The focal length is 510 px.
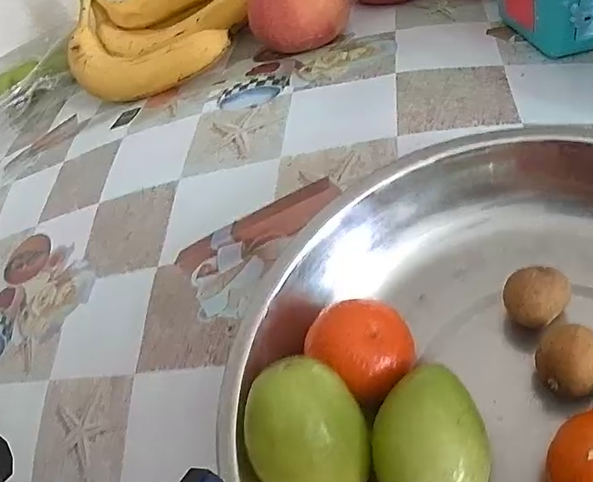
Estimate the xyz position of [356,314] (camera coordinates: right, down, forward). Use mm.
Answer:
(21, 26, 176)

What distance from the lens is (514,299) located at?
0.172 m

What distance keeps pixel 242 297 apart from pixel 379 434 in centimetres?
11.0

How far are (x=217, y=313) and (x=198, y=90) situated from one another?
20.3 centimetres

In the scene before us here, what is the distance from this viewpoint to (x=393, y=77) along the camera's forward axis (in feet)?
0.994

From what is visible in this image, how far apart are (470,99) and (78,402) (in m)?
0.267

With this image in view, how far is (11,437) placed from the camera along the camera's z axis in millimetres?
247

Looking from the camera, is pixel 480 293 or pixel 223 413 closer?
pixel 223 413

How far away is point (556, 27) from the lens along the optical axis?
0.848 feet

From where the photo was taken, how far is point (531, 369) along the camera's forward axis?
0.172m

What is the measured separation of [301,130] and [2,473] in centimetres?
23.7

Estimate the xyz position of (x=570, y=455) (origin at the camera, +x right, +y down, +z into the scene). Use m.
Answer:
(0.080, 0.063, 0.125)

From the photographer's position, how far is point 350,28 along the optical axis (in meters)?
0.366

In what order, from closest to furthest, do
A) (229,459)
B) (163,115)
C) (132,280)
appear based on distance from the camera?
(229,459), (132,280), (163,115)

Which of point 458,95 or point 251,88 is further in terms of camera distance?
point 251,88

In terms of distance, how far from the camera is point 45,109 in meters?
0.495

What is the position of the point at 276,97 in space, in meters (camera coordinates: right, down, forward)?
(-0.016, -0.094, 0.328)

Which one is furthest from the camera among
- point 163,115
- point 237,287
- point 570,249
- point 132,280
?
point 163,115

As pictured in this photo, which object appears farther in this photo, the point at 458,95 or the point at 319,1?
the point at 319,1

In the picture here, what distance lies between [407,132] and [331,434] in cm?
17.8

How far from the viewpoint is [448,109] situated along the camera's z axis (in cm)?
27.0

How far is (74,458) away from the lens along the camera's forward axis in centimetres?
22.3

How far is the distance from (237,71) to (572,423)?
0.330m
